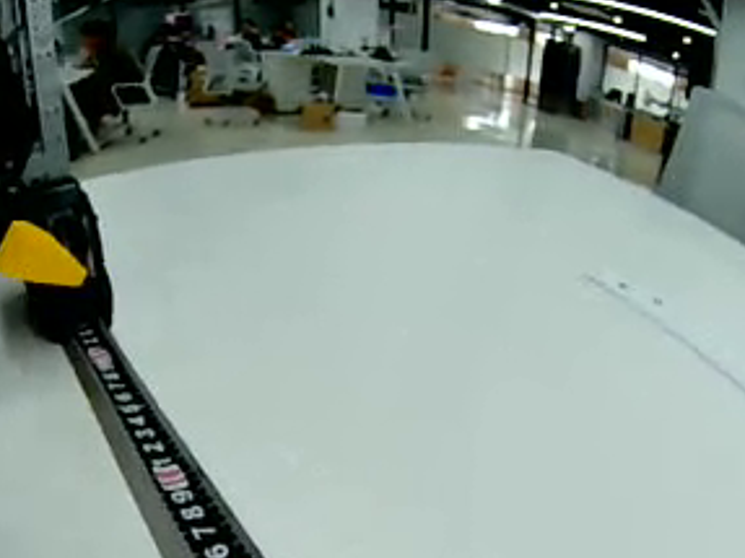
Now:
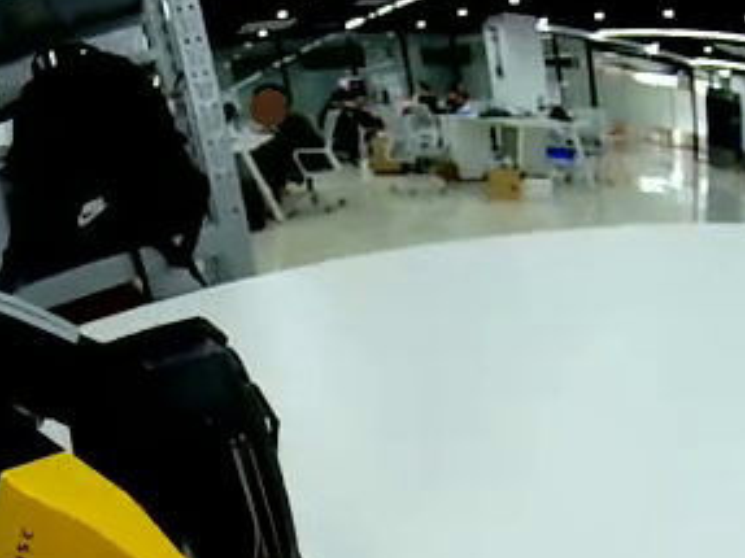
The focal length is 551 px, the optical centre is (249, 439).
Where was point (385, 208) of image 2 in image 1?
[198, 138]
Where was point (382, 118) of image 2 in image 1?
[204, 53]
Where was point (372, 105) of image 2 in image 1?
[196, 40]
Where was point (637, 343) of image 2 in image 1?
[329, 201]
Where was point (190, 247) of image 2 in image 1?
[20, 171]
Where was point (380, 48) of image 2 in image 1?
out of view
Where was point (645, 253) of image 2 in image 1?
[373, 157]
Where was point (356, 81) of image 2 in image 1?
[183, 17]
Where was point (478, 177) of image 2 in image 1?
[293, 110]
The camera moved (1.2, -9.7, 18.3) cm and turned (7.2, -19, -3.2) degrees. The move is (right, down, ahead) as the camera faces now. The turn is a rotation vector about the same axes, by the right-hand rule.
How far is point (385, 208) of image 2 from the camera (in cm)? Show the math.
Match in image 1: (198, 138)
Lens distortion: too large to triangulate
Depth ≈ 361.9 cm
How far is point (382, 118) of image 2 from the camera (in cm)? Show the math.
Match in image 1: (204, 53)
Lens distortion: too large to triangulate
Depth ≈ 436.0 cm
